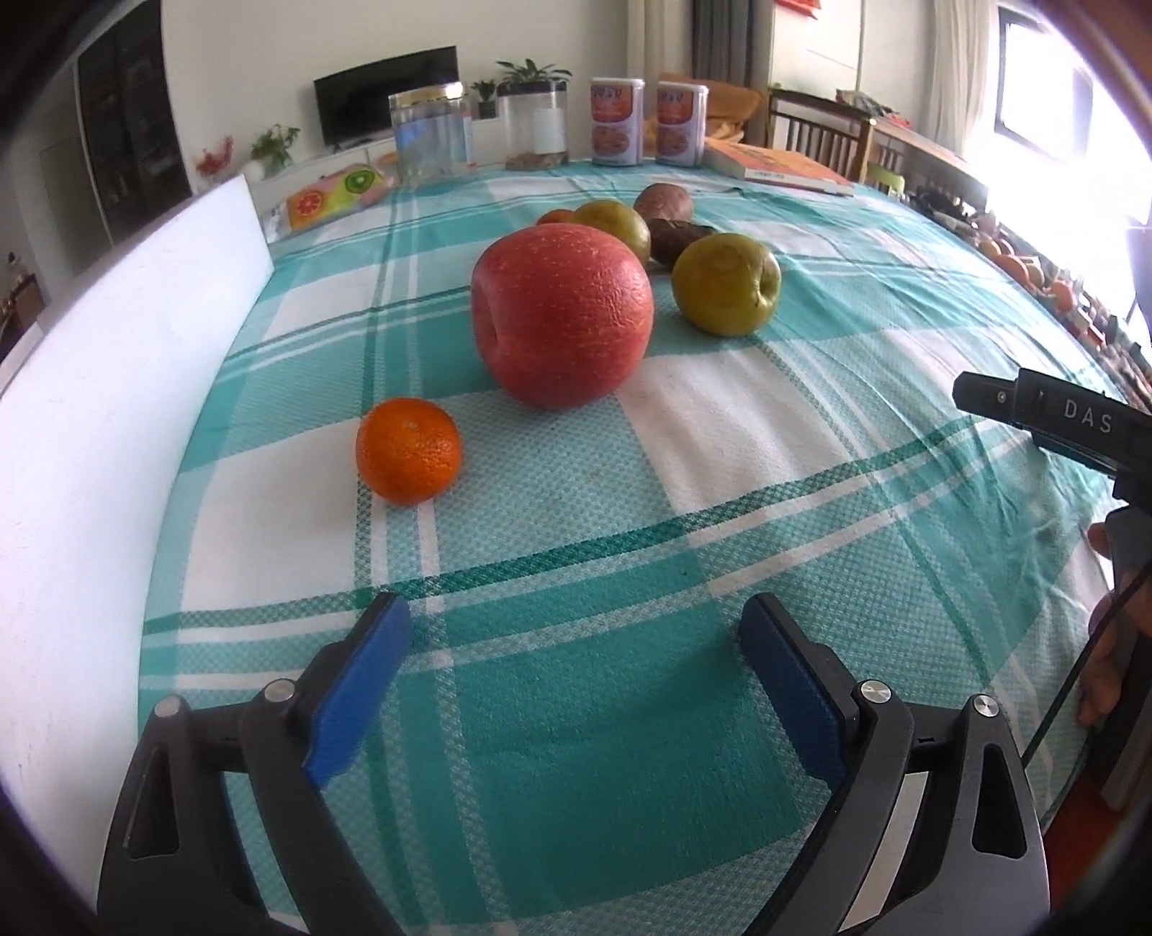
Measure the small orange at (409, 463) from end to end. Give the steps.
Real span ≈ 3.4 cm
Edges: (409, 397), (409, 506)
Apparent span = 506 − 397 = 109 px
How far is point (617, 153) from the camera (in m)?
0.428
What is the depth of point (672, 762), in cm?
8.9
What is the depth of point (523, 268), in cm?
12.2
